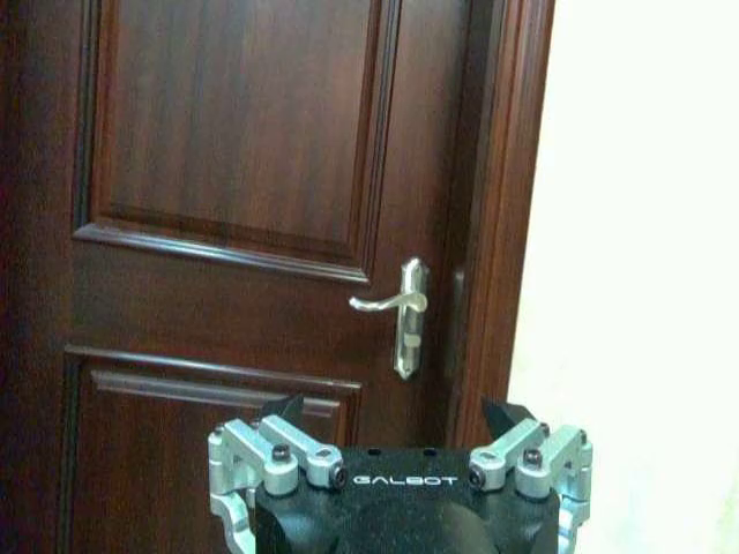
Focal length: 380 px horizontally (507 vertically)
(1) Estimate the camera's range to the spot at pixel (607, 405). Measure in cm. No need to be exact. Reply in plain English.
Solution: The depth is 55 cm.
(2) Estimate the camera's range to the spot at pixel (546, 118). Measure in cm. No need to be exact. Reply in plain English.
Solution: The depth is 51 cm.
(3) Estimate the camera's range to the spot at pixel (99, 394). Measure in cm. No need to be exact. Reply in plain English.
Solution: The depth is 55 cm.
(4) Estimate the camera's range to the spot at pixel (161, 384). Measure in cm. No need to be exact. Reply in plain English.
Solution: The depth is 56 cm.
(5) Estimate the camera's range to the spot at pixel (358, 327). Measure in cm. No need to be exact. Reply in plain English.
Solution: The depth is 59 cm.
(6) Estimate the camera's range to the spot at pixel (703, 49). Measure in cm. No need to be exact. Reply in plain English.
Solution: The depth is 54 cm.
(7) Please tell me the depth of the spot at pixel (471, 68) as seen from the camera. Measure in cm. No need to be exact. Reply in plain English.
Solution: Its depth is about 56 cm.
